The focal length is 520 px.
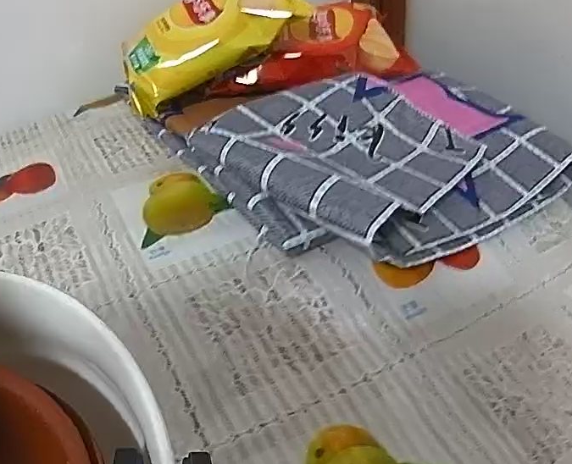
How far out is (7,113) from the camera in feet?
1.643

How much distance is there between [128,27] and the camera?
0.533 m

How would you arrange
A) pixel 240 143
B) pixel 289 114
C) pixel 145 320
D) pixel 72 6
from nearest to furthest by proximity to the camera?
pixel 145 320, pixel 240 143, pixel 289 114, pixel 72 6

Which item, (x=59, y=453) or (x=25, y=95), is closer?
(x=59, y=453)

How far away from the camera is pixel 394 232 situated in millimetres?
328

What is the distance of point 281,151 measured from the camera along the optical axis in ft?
1.129

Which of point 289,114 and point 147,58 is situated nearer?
point 289,114

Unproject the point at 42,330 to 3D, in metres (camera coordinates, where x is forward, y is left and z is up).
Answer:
(0.118, 0.060, -0.024)

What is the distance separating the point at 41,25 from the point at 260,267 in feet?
1.184

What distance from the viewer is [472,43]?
58.2cm

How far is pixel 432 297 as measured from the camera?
320 millimetres

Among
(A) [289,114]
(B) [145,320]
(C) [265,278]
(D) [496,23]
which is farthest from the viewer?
(D) [496,23]

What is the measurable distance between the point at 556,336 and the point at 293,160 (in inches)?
7.87

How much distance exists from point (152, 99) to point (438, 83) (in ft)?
0.848

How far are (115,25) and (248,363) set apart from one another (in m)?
0.419

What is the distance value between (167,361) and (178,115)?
0.264m

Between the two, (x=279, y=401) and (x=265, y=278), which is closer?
(x=279, y=401)

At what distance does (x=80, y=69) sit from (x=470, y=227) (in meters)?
0.424

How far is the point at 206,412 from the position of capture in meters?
0.256

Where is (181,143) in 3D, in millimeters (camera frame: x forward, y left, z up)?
(442, 87, 78)

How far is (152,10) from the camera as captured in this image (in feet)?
1.767

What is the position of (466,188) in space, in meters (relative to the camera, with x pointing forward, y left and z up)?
(0.372, -0.134, 0.036)

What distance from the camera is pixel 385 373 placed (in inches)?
10.99
